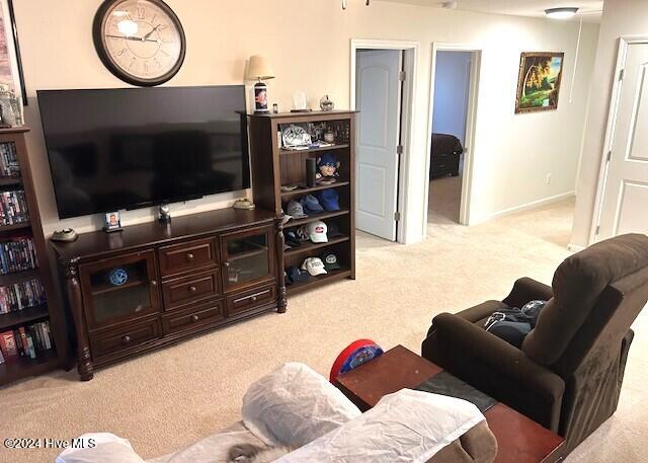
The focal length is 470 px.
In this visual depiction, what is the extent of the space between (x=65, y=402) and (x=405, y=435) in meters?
2.36

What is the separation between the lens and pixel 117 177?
121 inches

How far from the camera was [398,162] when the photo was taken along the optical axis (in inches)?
195

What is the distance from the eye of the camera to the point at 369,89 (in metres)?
5.06

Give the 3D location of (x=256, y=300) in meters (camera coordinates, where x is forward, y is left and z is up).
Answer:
(3.56, 0.51, -0.52)

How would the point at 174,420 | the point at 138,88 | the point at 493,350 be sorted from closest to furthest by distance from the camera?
the point at 493,350, the point at 174,420, the point at 138,88

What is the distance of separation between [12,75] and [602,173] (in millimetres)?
4908

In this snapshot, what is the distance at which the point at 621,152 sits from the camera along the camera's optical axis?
444cm

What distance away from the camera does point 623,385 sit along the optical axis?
2744 millimetres

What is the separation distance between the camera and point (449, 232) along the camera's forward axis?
5.53m

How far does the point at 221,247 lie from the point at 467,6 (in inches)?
136

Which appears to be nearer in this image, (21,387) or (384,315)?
(21,387)

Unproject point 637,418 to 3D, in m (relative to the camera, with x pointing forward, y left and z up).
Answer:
(2.47, -1.65, -0.99)

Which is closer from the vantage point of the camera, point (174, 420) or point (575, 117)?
point (174, 420)

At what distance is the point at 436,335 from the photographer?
2.35 meters

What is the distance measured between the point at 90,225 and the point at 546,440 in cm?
290

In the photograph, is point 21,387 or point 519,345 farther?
point 21,387

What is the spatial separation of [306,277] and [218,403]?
5.11 feet

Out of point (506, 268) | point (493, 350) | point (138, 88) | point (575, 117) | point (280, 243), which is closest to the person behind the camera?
point (493, 350)

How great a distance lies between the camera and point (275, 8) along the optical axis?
11.9 ft

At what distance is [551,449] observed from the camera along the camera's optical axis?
163cm

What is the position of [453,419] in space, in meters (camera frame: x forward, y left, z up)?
(1.13, -0.31, -0.45)

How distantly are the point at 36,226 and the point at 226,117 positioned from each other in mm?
1452
